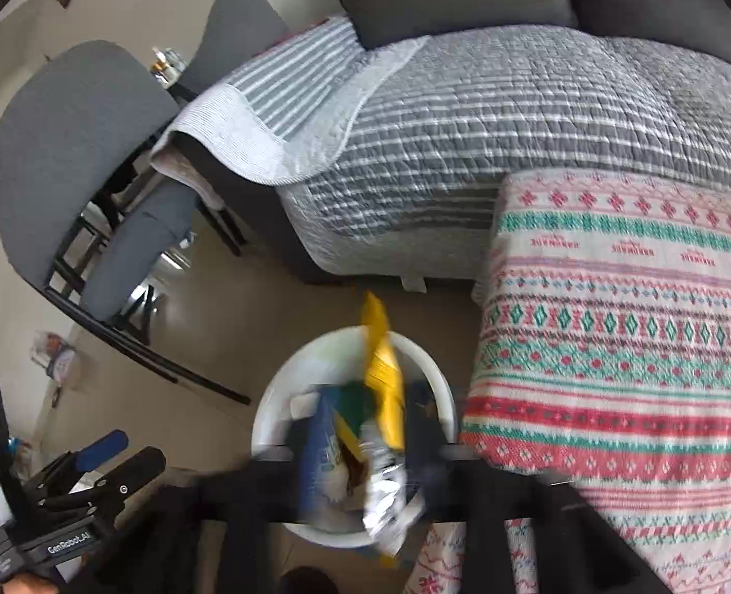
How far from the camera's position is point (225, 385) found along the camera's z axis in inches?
29.69

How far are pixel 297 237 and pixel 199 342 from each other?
1.823 feet

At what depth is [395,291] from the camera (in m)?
0.684

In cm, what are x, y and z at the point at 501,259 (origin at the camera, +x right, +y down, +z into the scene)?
(11.1, -3.2, 24.2)

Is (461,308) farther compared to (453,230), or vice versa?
(461,308)

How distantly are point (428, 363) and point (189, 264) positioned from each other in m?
1.363

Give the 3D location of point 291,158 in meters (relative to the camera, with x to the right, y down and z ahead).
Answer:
(-0.106, -0.201, 0.420)

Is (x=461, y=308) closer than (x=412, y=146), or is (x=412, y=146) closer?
(x=412, y=146)

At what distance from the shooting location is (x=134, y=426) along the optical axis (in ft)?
2.742

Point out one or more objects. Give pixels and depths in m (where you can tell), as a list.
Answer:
- yellow wrapper (384, 378)
- bucket (267, 414): 0.277 m

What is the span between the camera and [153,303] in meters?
1.272

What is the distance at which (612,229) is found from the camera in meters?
0.198

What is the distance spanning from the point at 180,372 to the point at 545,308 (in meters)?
0.651

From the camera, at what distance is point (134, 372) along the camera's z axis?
1018 mm

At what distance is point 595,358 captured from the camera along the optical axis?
0.536 feet

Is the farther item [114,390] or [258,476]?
[114,390]

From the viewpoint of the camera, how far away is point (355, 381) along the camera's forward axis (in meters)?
0.333

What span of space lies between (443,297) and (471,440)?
0.462 meters
